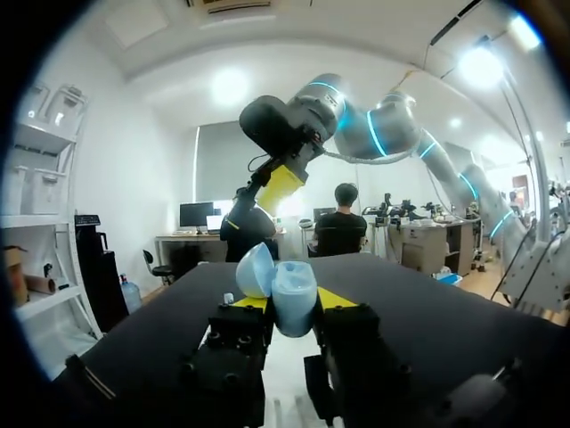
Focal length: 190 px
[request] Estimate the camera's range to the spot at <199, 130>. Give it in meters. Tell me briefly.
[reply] The spot at <199, 130> has a depth from the camera of 2.60 m.
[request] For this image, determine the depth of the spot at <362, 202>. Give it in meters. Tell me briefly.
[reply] The distance from the camera to the spot at <362, 202> is 2.76 m.
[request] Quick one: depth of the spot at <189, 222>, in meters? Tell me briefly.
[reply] In camera coordinates, the spot at <189, 222> has a depth of 2.28 m.
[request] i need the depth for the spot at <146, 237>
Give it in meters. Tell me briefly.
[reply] From the lens, the spot at <146, 237> is about 1.72 m away.
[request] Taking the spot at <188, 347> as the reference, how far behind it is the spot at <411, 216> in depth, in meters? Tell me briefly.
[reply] The spot at <411, 216> is farther from the camera than the spot at <188, 347> by 1.62 m.
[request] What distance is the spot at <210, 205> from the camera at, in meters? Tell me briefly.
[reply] The spot at <210, 205> sits 2.33 m from the camera.
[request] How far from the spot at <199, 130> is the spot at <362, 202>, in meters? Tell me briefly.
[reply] Measured in 3D, the distance from the spot at <362, 202> to the spot at <199, 130> is 2.92 m.
